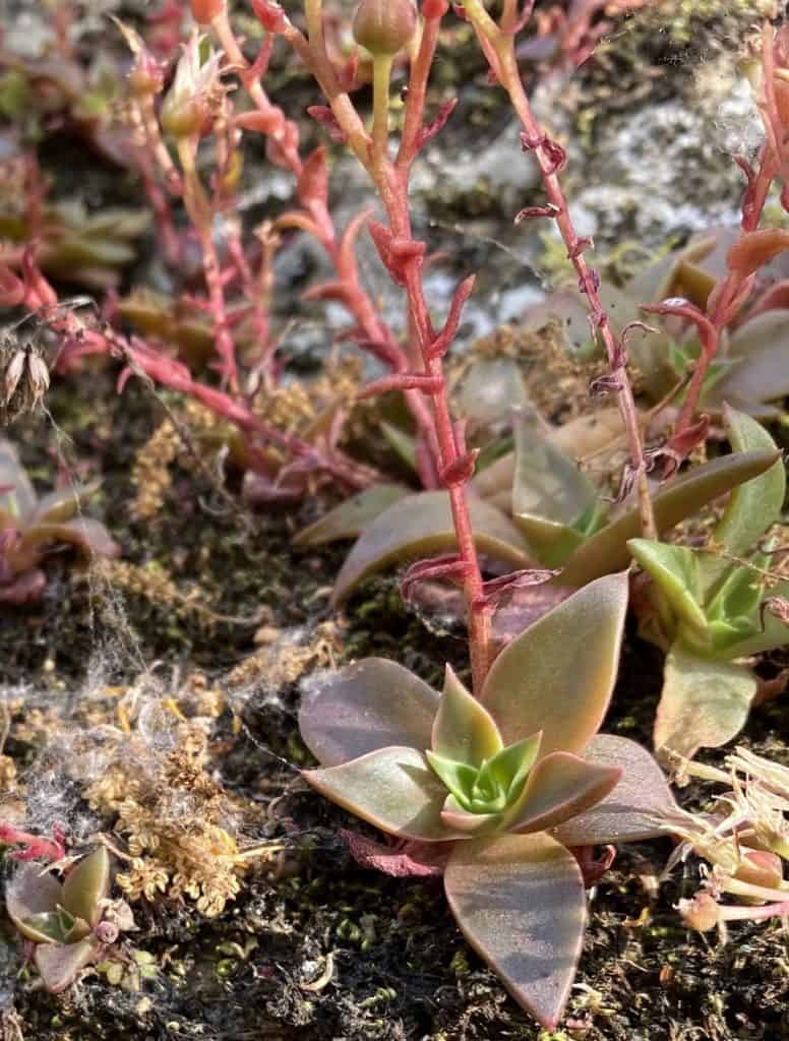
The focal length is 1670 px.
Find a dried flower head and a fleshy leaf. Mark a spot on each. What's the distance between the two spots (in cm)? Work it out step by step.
Dried flower head: pixel (193, 88), depth ≈ 31.6 cm
Fleshy leaf: pixel (664, 510), depth ≈ 29.0 cm
Difference across the image ≈ 11.7 cm
Depth difference = 31.6 − 29.0 = 2.6 cm
Straight-line distance = √(difference across the image² + depth difference²) = √(11.7² + 2.6²) = 12.0 cm
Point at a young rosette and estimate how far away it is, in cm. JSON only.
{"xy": [499, 783], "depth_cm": 27.2}
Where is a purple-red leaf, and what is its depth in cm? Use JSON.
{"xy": [521, 914], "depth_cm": 25.7}
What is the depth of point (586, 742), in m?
0.27
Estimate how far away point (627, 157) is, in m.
0.42
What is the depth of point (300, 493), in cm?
36.4
